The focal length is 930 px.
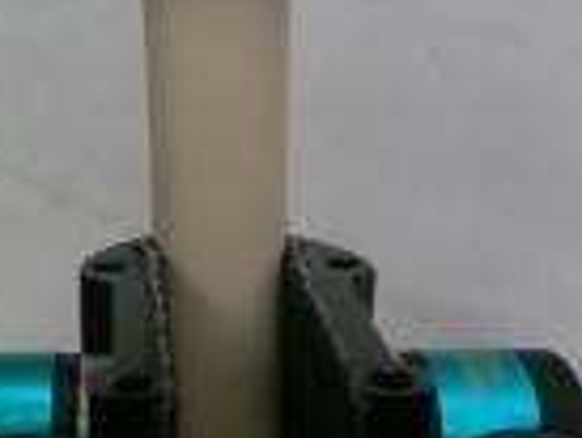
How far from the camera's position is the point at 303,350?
0.092 metres

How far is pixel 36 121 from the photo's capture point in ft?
0.597

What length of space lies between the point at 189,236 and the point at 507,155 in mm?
78

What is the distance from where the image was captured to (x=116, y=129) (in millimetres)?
177

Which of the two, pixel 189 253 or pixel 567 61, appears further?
pixel 567 61

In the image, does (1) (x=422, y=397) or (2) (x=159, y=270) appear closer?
(1) (x=422, y=397)

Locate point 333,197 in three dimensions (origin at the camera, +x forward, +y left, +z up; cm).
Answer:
(16.2, -0.6, 0.3)

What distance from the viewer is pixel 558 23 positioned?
6.62 inches

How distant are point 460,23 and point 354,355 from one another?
0.105 metres

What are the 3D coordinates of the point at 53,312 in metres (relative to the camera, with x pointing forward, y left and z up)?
(0.163, 0.043, -0.017)

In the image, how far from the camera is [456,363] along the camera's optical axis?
0.279 ft

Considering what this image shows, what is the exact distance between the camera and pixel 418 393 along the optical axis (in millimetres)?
75

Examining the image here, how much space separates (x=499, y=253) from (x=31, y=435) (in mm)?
99

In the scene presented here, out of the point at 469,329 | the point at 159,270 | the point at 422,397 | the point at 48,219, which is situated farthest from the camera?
the point at 48,219

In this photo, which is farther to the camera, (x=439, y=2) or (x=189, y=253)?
(x=439, y=2)

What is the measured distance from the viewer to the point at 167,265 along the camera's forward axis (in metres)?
0.098

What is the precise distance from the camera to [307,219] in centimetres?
16.1

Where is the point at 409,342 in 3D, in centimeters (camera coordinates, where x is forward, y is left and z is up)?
(14.9, -1.8, -1.9)

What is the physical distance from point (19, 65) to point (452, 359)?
13.3 cm

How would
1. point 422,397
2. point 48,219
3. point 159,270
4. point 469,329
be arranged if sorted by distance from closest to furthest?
point 422,397 → point 159,270 → point 469,329 → point 48,219

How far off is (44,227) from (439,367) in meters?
0.105

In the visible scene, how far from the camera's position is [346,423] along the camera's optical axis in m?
0.078

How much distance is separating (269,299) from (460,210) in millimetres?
65
